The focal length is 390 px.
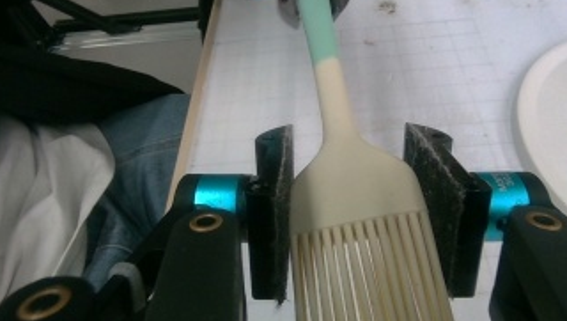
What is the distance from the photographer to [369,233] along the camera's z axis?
3.18 inches

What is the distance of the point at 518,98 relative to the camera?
0.260 metres

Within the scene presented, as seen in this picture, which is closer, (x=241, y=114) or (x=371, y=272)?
(x=371, y=272)

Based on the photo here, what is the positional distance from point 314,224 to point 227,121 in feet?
0.763

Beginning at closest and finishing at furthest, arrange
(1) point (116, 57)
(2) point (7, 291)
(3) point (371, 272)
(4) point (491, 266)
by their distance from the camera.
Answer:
(3) point (371, 272), (4) point (491, 266), (2) point (7, 291), (1) point (116, 57)

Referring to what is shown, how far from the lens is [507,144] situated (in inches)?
9.91

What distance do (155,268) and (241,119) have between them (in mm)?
241

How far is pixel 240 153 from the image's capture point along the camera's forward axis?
0.289 meters

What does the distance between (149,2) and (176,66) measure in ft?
1.555

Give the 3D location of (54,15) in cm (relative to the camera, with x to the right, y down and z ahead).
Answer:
(-89.9, -57.3, 154.6)

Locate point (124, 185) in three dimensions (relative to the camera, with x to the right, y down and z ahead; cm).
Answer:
(-15.2, 2.3, 38.3)

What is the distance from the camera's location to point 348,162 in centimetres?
9.4

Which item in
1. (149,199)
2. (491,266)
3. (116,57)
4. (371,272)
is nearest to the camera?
(371,272)

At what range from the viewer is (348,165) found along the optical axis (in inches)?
3.68

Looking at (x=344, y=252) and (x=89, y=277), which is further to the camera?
(x=89, y=277)

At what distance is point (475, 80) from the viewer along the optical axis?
0.944 ft

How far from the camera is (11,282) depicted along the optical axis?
0.302 metres

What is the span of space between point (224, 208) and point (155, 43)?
1.522 m

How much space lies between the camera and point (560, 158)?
9.00 inches

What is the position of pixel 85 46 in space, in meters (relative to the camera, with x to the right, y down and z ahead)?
(-0.759, -0.439, 1.517)

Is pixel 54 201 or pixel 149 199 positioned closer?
pixel 54 201

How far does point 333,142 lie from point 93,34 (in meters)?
1.713

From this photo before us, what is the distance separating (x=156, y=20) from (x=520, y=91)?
4.936 ft
